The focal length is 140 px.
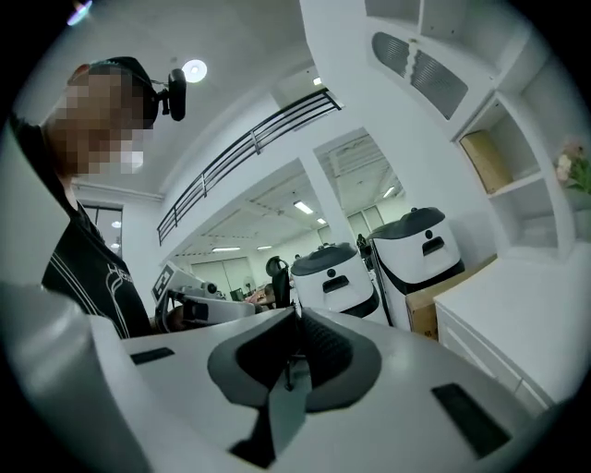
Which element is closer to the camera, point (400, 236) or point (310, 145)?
point (400, 236)

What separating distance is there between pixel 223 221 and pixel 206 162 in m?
1.609

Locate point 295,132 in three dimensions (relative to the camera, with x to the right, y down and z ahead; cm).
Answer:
(0.4, -161.9, 186.2)

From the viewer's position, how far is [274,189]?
2.866 meters

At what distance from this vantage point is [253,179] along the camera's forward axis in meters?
2.123

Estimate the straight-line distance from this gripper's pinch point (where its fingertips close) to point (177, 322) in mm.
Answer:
164

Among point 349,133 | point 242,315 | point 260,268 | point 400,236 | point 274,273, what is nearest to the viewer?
point 242,315

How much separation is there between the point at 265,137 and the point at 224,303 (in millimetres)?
2930

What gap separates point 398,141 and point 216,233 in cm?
445.0

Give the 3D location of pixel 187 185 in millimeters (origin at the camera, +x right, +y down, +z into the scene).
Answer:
(-2967, -1425, 3140)

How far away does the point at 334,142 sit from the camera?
5.799 ft

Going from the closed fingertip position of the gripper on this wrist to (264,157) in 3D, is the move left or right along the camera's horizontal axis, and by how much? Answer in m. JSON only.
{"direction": "left", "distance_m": 0.497}

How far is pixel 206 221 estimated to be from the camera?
2573 mm

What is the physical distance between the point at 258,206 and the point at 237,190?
97.2cm

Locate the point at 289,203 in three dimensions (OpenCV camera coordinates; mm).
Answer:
(-165, -887, 3650)

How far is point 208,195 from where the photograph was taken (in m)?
2.507

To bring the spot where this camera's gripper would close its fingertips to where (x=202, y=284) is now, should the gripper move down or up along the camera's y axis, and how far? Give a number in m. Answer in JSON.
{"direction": "down", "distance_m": 0.025}

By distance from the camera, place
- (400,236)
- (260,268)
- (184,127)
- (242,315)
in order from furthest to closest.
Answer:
1. (260,268)
2. (184,127)
3. (400,236)
4. (242,315)

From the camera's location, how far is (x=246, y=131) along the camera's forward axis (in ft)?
8.414

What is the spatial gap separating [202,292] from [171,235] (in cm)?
437.6

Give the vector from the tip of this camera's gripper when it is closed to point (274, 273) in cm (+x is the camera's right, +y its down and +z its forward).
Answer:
(-17.3, 26.5, 105.7)

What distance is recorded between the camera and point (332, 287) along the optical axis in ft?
2.811

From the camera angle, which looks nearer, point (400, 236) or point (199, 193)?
point (400, 236)

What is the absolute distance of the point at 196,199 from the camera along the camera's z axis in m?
2.891

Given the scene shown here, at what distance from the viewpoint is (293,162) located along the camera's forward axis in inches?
75.55

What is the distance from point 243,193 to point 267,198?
2.864 feet

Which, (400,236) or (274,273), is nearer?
(400,236)
